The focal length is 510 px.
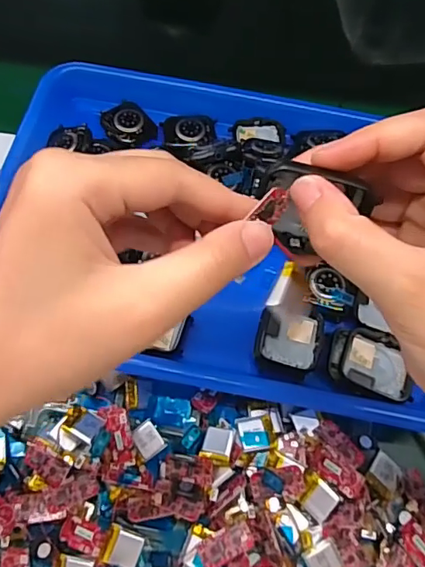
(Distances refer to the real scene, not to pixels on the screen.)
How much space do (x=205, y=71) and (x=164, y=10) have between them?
159 mm

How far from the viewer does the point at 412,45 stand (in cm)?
78.9

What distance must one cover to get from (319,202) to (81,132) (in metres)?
0.26

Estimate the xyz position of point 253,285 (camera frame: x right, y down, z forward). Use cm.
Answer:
(2.7, 0.0, 35.9)

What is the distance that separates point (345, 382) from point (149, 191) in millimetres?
220

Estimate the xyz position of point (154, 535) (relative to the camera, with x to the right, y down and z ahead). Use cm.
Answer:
(-3.4, 13.9, 30.7)

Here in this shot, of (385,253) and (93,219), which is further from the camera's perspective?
(385,253)

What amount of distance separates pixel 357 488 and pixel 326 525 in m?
0.03

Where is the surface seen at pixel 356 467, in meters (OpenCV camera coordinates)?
(0.079, 0.101, 0.311)

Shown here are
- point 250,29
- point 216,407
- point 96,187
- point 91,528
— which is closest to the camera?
point 96,187

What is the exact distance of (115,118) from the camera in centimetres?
39.6

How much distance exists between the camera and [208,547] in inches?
11.50

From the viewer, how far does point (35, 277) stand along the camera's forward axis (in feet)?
0.48

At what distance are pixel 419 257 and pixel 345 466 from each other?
175 millimetres

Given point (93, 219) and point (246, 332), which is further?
point (246, 332)

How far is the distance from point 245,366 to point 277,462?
0.07 metres

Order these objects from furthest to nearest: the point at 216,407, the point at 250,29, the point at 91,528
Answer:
1. the point at 250,29
2. the point at 216,407
3. the point at 91,528

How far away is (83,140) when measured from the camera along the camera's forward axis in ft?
1.24

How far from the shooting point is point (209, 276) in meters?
0.16

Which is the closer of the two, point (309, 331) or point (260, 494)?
point (260, 494)

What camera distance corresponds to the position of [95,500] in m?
0.30

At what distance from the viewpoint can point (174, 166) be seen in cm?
16.4

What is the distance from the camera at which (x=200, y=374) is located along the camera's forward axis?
1.126 ft
